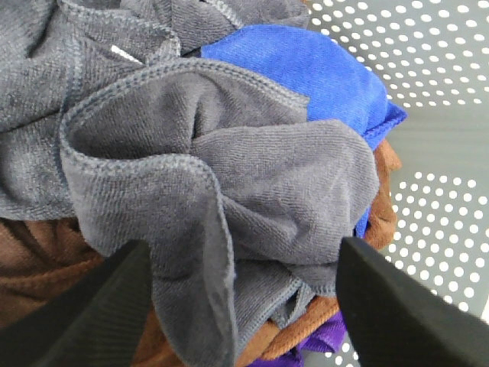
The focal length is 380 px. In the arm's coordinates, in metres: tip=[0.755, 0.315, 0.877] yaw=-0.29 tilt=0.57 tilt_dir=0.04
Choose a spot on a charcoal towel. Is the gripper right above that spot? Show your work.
Charcoal towel: at (252, 176)
Going straight down, the gripper lands at: (218, 248)
Gap right in the picture ≈ 0.044 m
Gap up in the picture ≈ 0.013 m
Picture right, in the arm's axes = (cos(yaw), sin(yaw)) = (cos(-0.29), sin(-0.29)) = (0.958, -0.286)
Picture up, in the arm's axes = (-sin(yaw), cos(yaw)) = (0.286, 0.958)
Move = gap right · picture right + gap up · picture up = 0.044 · (0.958, -0.286) + 0.013 · (0.286, 0.958) = (0.046, 0.000) m
Target = tip + move = (0.755, 0.315) + (0.046, 0.000) = (0.801, 0.315) m
Length of the move = √(0.046² + 0.000²) = 0.046 m
Lined up (within 0.02 m)? 0.046 ≥ 0.02, so no
